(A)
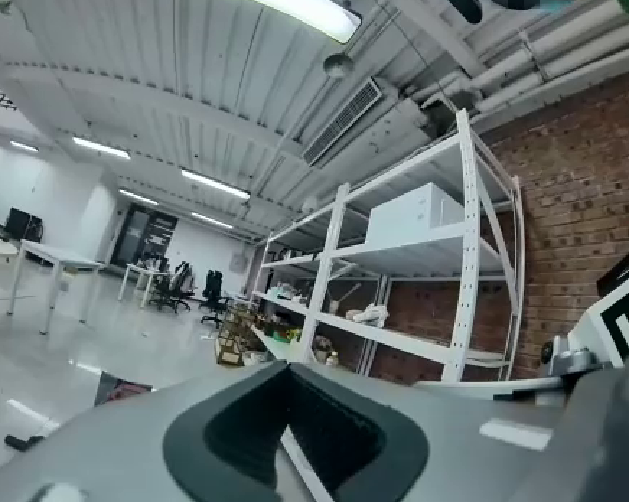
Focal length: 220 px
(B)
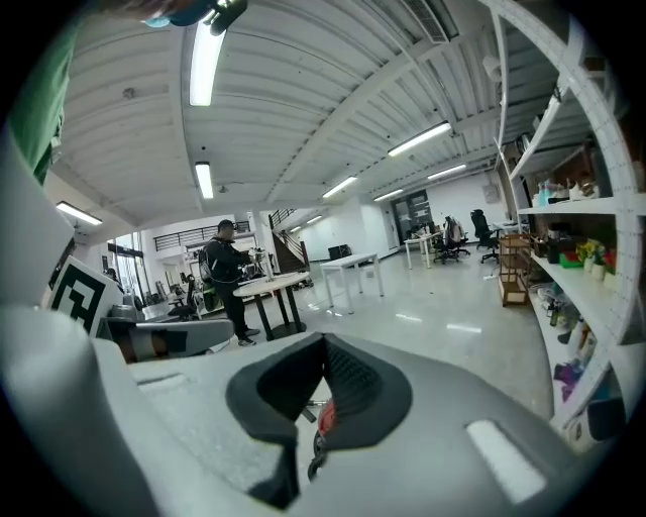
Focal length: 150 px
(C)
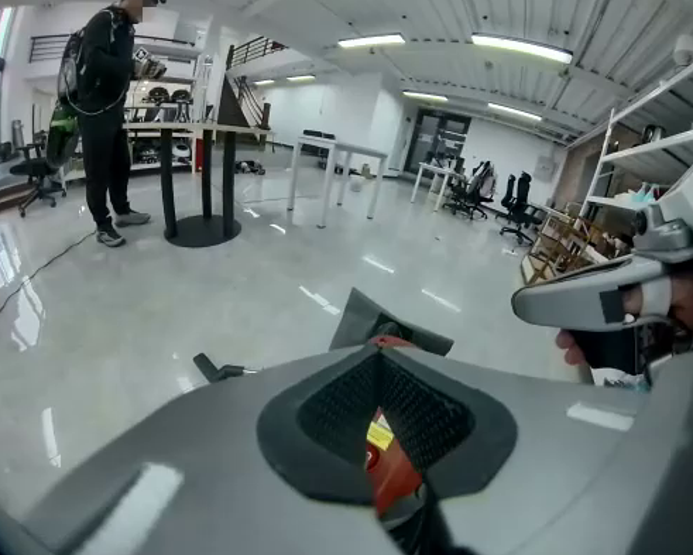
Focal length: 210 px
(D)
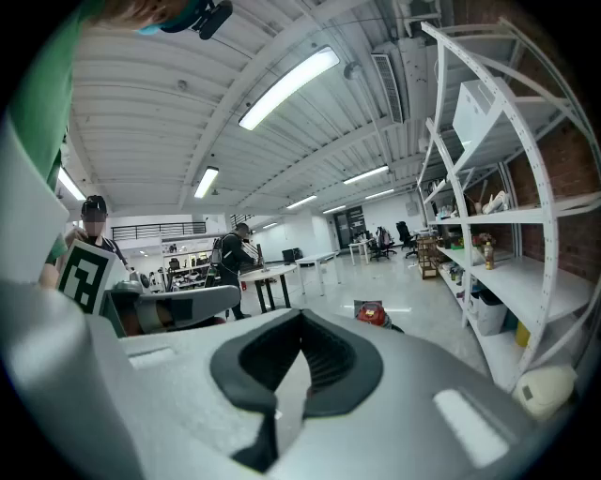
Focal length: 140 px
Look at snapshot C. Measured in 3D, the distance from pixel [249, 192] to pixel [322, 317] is 6.8 feet.
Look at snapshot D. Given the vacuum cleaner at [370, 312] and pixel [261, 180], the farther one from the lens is pixel [261, 180].
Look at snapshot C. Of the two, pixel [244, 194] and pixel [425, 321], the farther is pixel [244, 194].
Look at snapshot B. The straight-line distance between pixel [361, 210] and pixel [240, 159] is 12.6 feet.
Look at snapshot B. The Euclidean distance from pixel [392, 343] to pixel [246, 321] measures 8.1 feet.
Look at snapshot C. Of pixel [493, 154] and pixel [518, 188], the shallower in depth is pixel [518, 188].
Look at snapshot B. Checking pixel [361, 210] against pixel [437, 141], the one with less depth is pixel [437, 141].
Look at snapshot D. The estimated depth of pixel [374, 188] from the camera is 16.3 feet.
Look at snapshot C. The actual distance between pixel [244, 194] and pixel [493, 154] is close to 18.3 feet.
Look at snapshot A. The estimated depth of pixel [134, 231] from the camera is 14.8 feet.
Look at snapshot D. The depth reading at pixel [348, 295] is 7.8 feet.
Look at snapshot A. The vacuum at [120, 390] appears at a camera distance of 2.0 feet.
